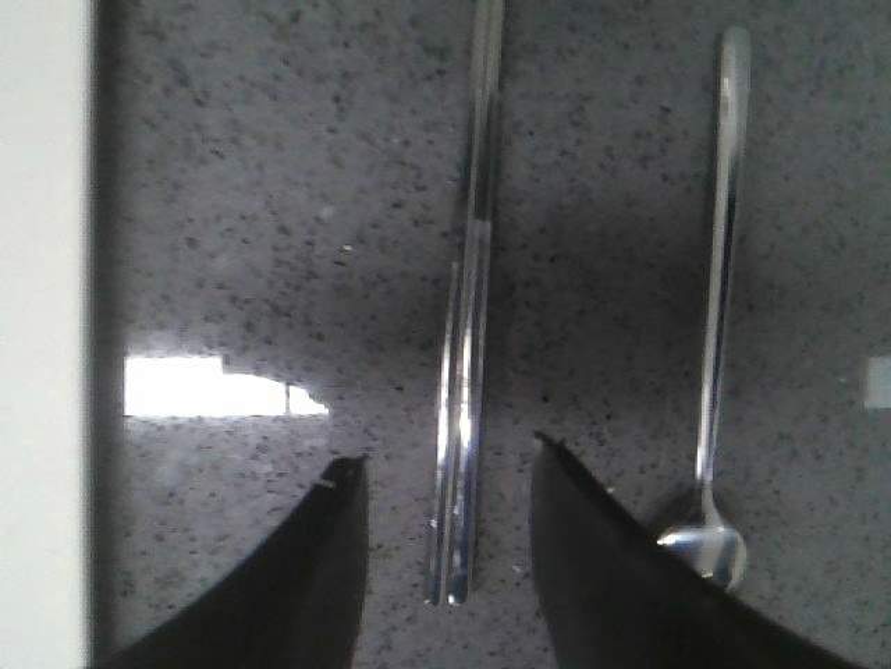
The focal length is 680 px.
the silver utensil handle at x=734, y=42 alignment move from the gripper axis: right by 0.080 meters and up by 0.075 meters
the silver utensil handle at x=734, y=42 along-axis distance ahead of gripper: 0.115 meters
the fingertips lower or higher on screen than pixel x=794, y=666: higher
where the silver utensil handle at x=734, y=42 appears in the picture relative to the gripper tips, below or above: above
